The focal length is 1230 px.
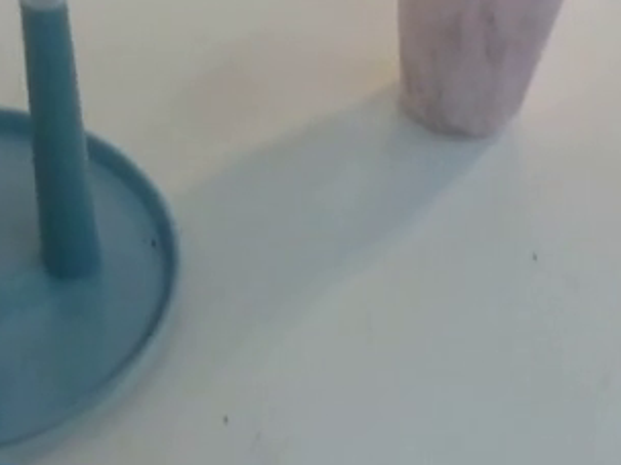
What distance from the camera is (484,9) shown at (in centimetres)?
50.9

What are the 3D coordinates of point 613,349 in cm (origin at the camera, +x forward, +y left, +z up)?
(47.6, -11.5, -4.5)

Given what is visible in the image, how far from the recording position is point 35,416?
423 millimetres

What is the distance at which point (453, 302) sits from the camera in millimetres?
485

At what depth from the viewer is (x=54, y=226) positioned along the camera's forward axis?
45.9 cm

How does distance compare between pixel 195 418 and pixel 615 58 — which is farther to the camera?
pixel 615 58

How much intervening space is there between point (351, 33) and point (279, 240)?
149 mm

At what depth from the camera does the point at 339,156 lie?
53.9cm

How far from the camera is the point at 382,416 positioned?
0.440m

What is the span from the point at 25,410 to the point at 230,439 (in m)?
0.072

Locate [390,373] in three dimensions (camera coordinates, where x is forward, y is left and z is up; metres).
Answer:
(0.455, -0.029, -0.052)

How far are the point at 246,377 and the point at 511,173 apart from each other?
0.546ft

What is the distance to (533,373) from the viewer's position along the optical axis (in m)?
0.462

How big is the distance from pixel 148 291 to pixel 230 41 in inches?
6.52

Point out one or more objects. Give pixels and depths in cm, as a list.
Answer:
- pink cup (488,7): 50.8 cm

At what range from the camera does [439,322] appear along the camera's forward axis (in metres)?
0.476

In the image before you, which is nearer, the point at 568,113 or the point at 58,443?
the point at 58,443
